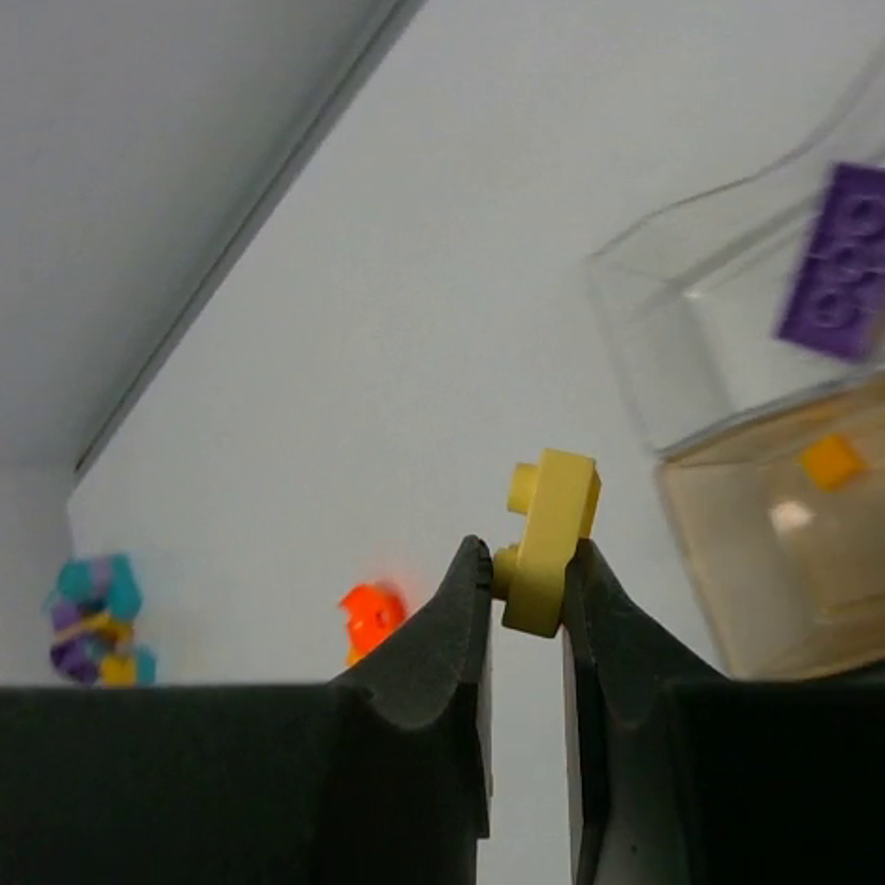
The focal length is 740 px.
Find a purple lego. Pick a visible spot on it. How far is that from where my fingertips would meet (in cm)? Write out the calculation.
Where the fingertips would meet: pixel (530, 554), depth ≈ 14.9 cm
Purple lego: pixel (846, 273), depth ≈ 25.1 cm
Ahead = object depth − fingertip depth = 25.1 − 14.9 = 10.2 cm
Right of the fingertips ≈ 10.6 cm
Down from the fingertips ≈ -7.9 cm
Distance = √(ahead² + right² + down²) = √(10.2² + 10.6² + (-7.9)²) = 16.7 cm
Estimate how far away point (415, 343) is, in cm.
44.5
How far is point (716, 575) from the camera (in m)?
0.25
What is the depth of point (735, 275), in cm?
30.4
